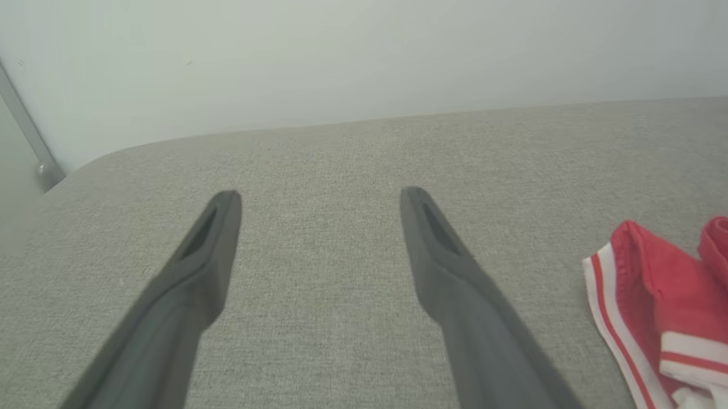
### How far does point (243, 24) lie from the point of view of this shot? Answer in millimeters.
Depth: 588 millimeters.

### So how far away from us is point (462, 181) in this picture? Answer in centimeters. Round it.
Looks like 33 centimeters.

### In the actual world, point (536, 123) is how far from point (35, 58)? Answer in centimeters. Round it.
That's roughly 80 centimeters.

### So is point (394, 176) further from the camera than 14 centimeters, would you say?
yep

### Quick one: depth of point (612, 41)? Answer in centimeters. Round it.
Its depth is about 58 centimeters.

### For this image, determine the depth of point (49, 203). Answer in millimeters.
About 402 millimeters.

